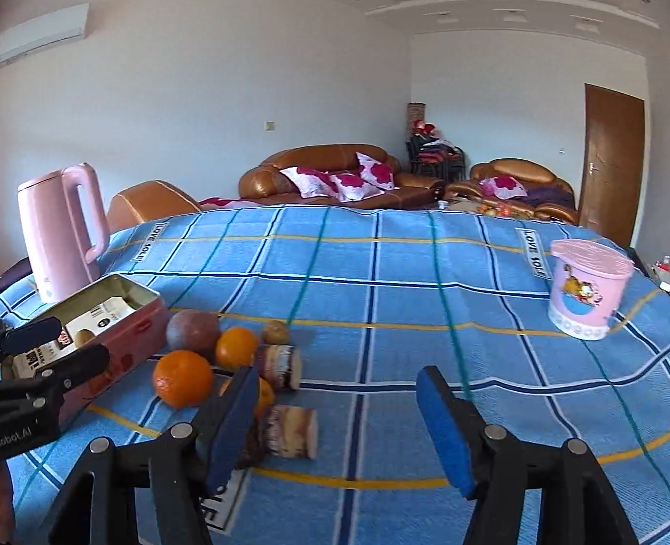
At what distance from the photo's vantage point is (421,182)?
3.232m

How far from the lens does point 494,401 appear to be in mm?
175

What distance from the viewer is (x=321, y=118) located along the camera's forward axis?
118.08 inches

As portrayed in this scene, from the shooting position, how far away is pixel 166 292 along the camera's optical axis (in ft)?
1.166

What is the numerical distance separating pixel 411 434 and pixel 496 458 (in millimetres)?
122

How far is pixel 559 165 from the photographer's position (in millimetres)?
2875

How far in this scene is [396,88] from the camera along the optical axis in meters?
3.683

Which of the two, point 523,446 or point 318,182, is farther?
point 318,182

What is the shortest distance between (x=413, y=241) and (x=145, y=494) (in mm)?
395

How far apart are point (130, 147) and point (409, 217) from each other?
2330 millimetres

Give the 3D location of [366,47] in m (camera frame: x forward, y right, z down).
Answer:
(3.111, 0.396, -2.928)

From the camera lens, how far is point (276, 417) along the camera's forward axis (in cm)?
15.4

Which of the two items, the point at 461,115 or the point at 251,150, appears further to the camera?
the point at 461,115

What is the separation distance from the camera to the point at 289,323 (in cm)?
29.0

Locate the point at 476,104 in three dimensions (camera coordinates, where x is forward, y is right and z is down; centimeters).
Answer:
(335.1, 192.5, -233.9)

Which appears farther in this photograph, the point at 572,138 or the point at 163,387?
the point at 572,138

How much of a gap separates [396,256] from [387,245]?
2.0 cm

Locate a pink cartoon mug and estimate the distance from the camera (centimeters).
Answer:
[588,288], 21.6 centimeters
